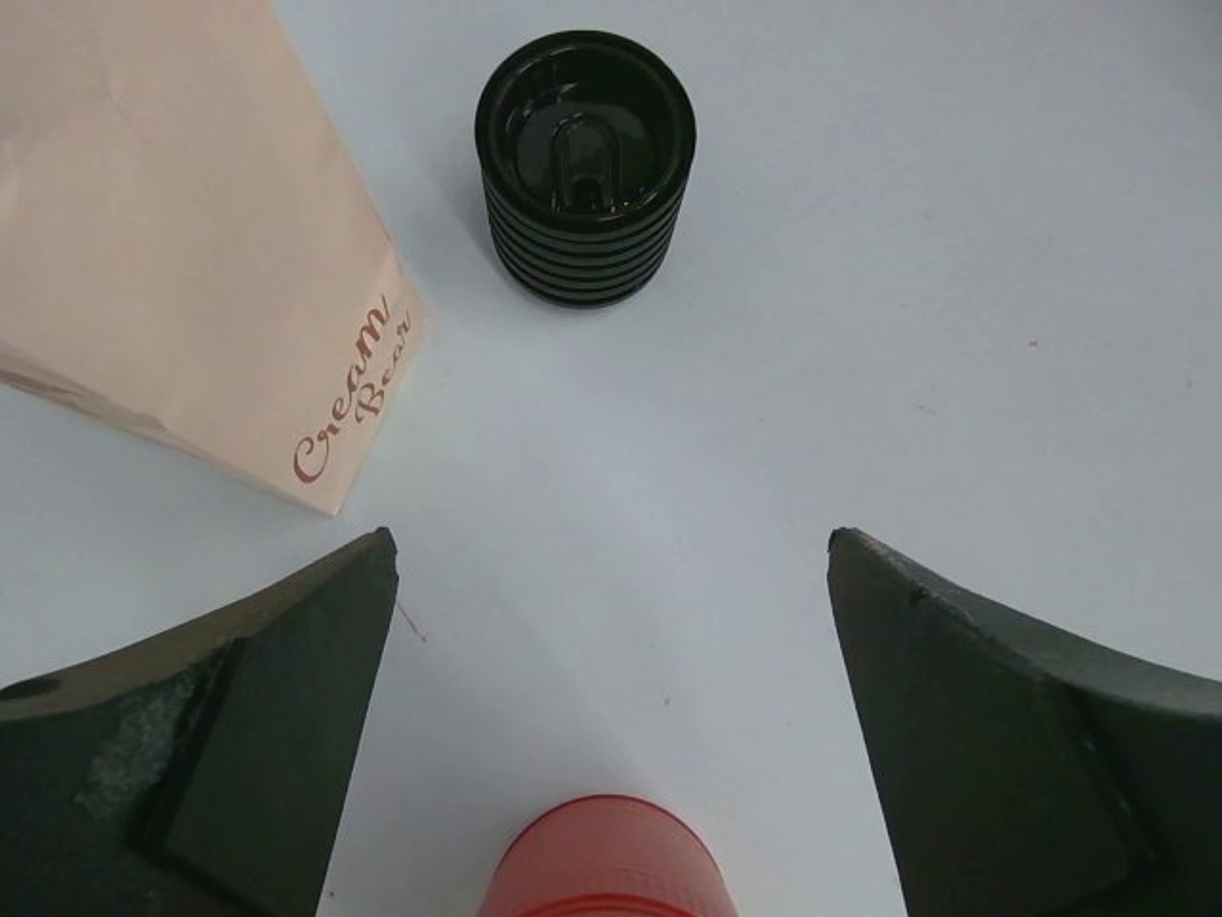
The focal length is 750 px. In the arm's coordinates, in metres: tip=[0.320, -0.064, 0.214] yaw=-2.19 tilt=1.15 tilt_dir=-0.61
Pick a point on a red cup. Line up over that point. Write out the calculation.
Red cup: pixel (604, 854)
Going straight down, the gripper lands at: (621, 617)
Offset right in the image ~ -0.005 m
Offset up in the image ~ -0.080 m
Image right, in the arm's axes = (cos(yaw), sin(yaw)) = (cos(-2.19), sin(-2.19)) = (-0.580, -0.814)
Image up, in the arm's axes = (-sin(yaw), cos(yaw)) = (0.814, -0.580)
Move = offset right * image right + offset up * image up = -0.005 * (-0.580, -0.814) + (-0.080) * (0.814, -0.580) = (-0.062, 0.050) m
Target = tip + move = (0.320, -0.064) + (-0.062, 0.050) = (0.258, -0.014) m
Length of the move = sqrt((-0.062)**2 + 0.050**2) = 0.080 m
Already lined up (within 0.02 m)? 0.080 >= 0.02, so no
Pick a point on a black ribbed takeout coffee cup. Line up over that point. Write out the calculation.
Black ribbed takeout coffee cup: pixel (583, 119)
Going straight down, the gripper lands at: (621, 617)
Offset right in the image ~ -0.015 m
Offset up in the image ~ 0.205 m
Image right, in the arm's axes = (cos(yaw), sin(yaw)) = (cos(-2.19), sin(-2.19)) = (-0.580, -0.814)
Image up, in the arm's axes = (-sin(yaw), cos(yaw)) = (0.814, -0.580)
Move = offset right * image right + offset up * image up = -0.015 * (-0.580, -0.814) + 0.205 * (0.814, -0.580) = (0.176, -0.107) m
Target = tip + move = (0.320, -0.064) + (0.176, -0.107) = (0.496, -0.171) m
Length of the move = sqrt(0.176**2 + (-0.107)**2) = 0.206 m
Already lined up (within 0.02 m)? 0.206 >= 0.02, so no
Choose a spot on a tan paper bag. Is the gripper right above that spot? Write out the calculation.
Tan paper bag: pixel (205, 295)
Going straight down, the gripper lands at: (621, 617)
Offset right in the image ~ -0.116 m
Offset up in the image ~ 0.080 m
Image right, in the arm's axes = (cos(yaw), sin(yaw)) = (cos(-2.19), sin(-2.19)) = (-0.580, -0.814)
Image up, in the arm's axes = (-sin(yaw), cos(yaw)) = (0.814, -0.580)
Move = offset right * image right + offset up * image up = -0.116 * (-0.580, -0.814) + 0.080 * (0.814, -0.580) = (0.132, 0.048) m
Target = tip + move = (0.320, -0.064) + (0.132, 0.048) = (0.452, -0.016) m
Length of the move = sqrt(0.132**2 + 0.048**2) = 0.140 m
Lined up (within 0.02 m)? 0.140 >= 0.02, so no
